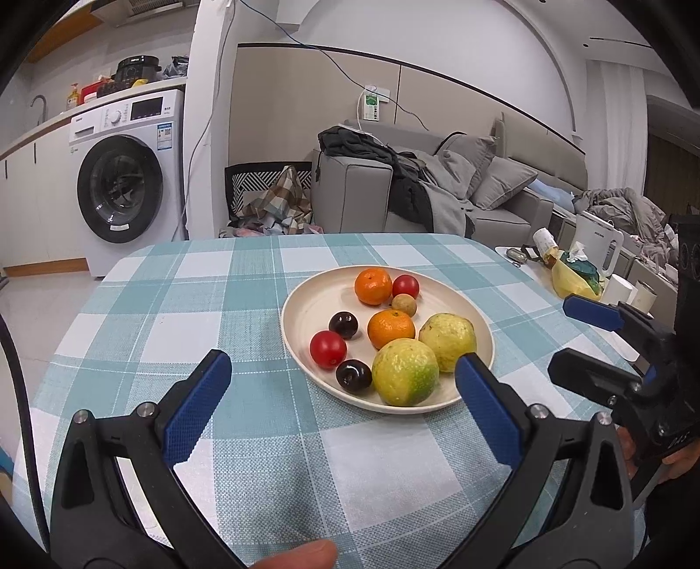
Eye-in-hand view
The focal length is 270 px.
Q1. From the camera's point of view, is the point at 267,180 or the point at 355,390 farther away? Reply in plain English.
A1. Between the point at 355,390 and the point at 267,180, the more distant from the lens is the point at 267,180.

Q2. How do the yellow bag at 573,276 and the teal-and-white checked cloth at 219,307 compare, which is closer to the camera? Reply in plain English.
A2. Between the yellow bag at 573,276 and the teal-and-white checked cloth at 219,307, the one closer to the camera is the teal-and-white checked cloth.

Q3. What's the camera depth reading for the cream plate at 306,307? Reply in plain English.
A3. The cream plate at 306,307 has a depth from the camera of 0.266m.

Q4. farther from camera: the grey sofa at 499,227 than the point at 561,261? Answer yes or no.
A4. Yes.

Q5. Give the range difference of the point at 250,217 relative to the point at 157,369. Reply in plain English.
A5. The distance from the camera to the point at 250,217 exceeds that to the point at 157,369 by 1.334m.

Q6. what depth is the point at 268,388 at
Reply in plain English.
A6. The estimated depth of the point at 268,388 from the camera is 0.187m.

